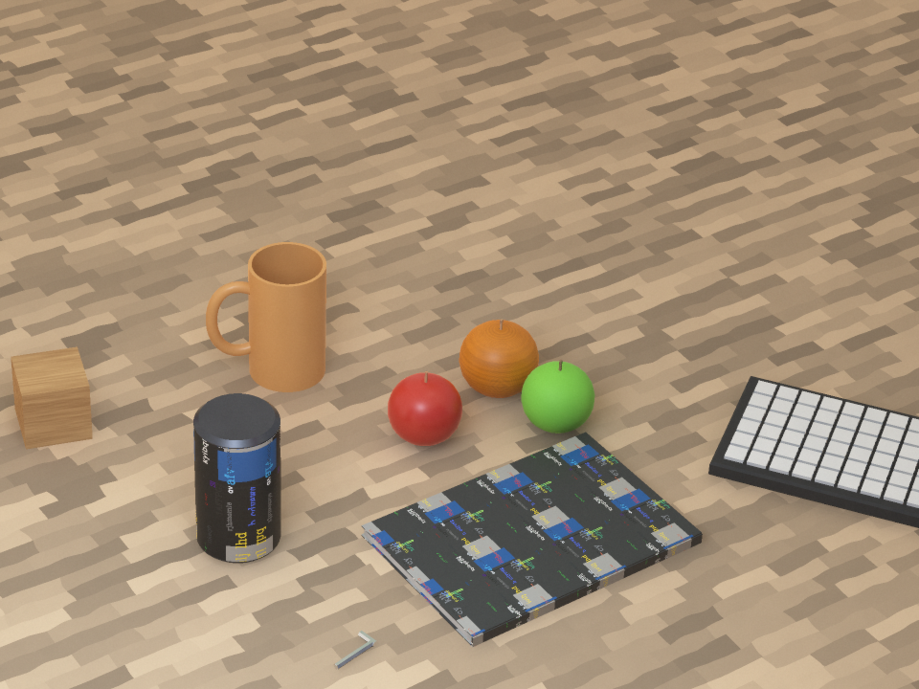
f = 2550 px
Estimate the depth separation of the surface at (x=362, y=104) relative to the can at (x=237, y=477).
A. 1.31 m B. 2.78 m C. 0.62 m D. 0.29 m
C
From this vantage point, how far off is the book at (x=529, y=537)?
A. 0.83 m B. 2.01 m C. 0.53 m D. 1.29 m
B
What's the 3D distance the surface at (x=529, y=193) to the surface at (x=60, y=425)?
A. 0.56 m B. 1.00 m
A
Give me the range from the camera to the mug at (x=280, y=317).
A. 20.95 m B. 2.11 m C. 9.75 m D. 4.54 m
B
